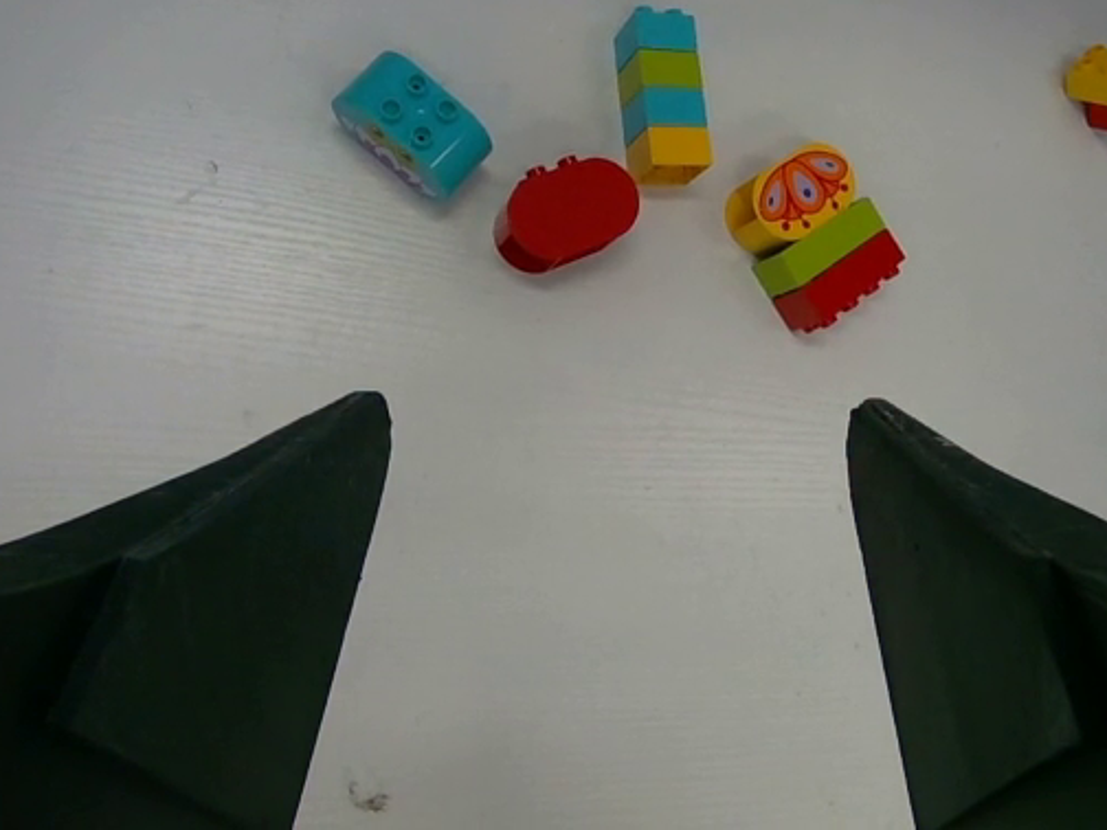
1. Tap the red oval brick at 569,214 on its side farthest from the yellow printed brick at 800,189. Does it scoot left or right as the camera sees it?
right
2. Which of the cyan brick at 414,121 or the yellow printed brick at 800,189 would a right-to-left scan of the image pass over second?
the cyan brick
